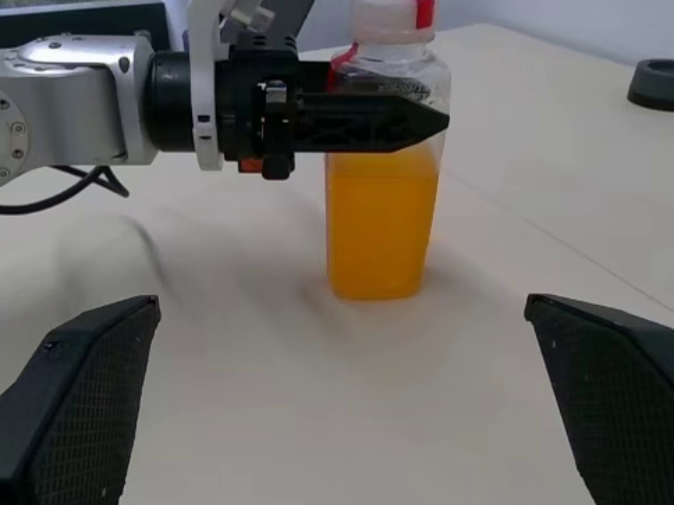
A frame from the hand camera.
> Can you tell if pixel (584, 262) is closer to the camera than pixel (323, 459)?
no
